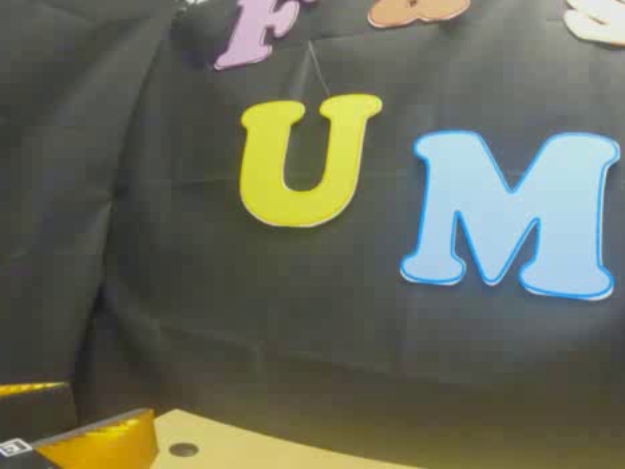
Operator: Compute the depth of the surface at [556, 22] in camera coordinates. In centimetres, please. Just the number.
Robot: 67.3
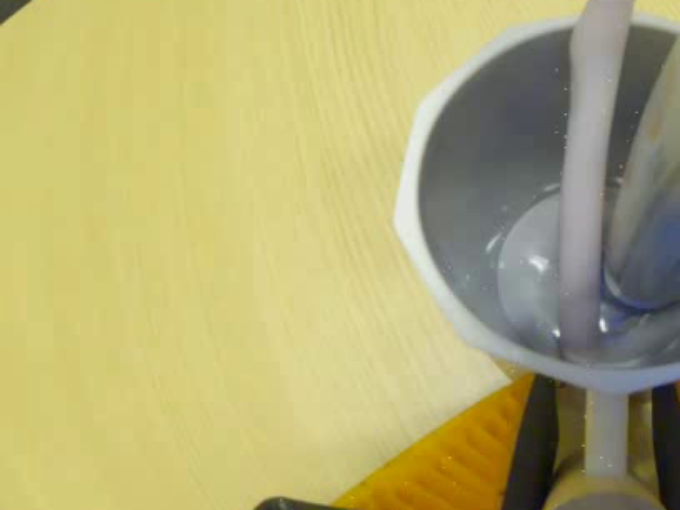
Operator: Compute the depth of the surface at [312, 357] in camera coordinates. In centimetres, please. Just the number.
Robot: 19.2
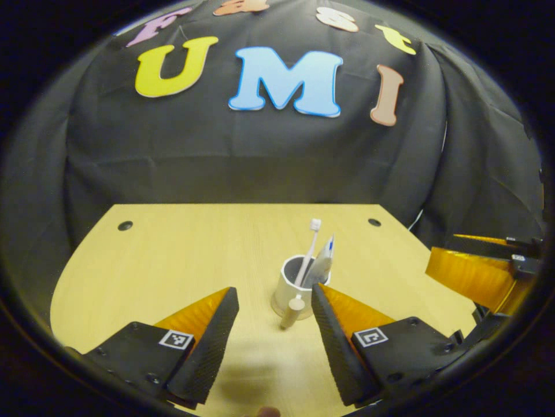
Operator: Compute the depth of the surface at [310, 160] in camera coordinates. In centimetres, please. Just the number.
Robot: 53.5
